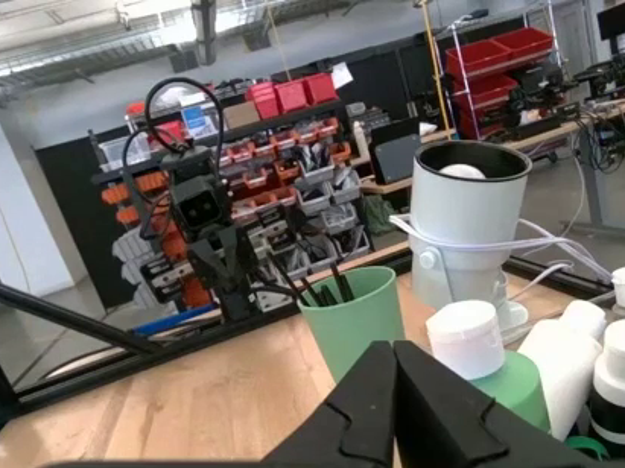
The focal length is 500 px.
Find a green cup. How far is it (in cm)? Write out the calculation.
Location: (361, 321)
Endpoints: (315, 337), (397, 298)
Apparent span = √((397 - 315)² + (337 - 298)²) = 91 px
Real span ≈ 7.4 cm
Depth = focal length · real span / apparent span = 500 · 7.4 / 91 = 40.7 cm
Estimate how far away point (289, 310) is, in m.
0.76
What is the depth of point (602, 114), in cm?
247.1
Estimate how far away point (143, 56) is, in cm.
460.3
